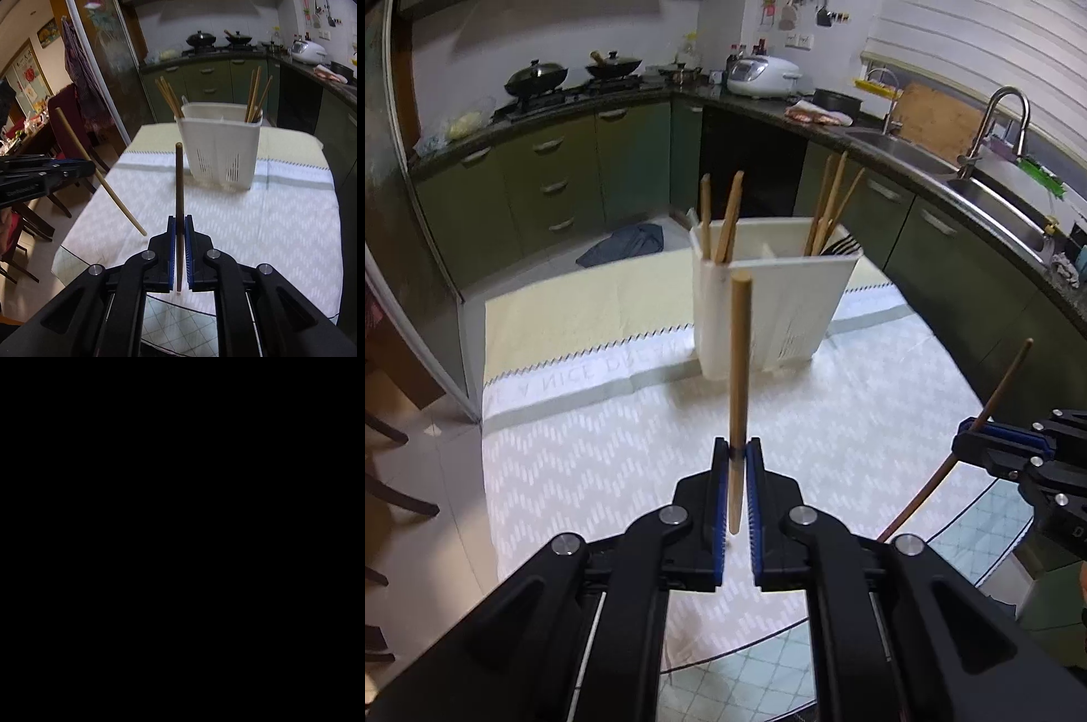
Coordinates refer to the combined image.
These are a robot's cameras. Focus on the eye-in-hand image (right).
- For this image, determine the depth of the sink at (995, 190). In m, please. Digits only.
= 0.850
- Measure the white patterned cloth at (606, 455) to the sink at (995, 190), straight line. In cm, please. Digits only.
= 143.5
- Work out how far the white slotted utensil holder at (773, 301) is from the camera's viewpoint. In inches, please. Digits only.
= 11.4
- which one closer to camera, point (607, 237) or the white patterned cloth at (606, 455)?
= white patterned cloth at (606, 455)
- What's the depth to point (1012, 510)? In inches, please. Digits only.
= 11.1
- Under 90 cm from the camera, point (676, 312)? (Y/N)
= Y
